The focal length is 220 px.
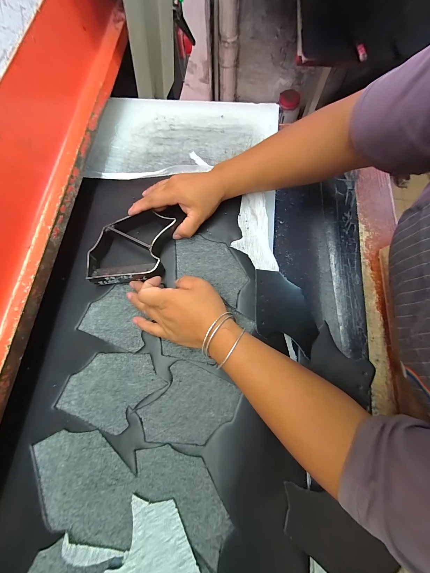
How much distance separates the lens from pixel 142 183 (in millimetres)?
412

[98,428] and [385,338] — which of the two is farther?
[385,338]

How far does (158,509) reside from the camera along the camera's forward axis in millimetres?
266

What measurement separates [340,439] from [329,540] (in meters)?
0.164

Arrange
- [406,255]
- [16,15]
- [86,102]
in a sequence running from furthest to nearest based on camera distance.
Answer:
[86,102], [16,15], [406,255]

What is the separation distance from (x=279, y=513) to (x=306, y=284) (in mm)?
307

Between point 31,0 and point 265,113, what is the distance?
0.373 m

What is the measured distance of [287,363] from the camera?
0.260 metres

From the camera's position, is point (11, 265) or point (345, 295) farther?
point (345, 295)

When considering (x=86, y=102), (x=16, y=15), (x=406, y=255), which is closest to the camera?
(x=406, y=255)

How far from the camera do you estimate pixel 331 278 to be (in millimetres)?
372

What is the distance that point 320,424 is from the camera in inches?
8.69

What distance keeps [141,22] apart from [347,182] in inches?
19.51

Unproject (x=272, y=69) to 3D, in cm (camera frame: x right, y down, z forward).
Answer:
(37.7, -142.1, 147.5)

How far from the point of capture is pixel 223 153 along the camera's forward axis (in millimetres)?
429

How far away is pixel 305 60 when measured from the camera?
0.935 metres

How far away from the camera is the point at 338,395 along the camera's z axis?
24.9cm

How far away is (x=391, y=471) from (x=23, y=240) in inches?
18.27

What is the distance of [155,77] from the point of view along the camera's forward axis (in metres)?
0.541

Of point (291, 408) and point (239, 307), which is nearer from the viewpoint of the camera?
point (291, 408)

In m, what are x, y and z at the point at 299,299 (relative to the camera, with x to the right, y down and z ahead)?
(0.133, 0.021, 0.355)

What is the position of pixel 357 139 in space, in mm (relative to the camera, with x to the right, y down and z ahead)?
(180, -185, 283)

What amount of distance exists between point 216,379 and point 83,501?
21.3 centimetres
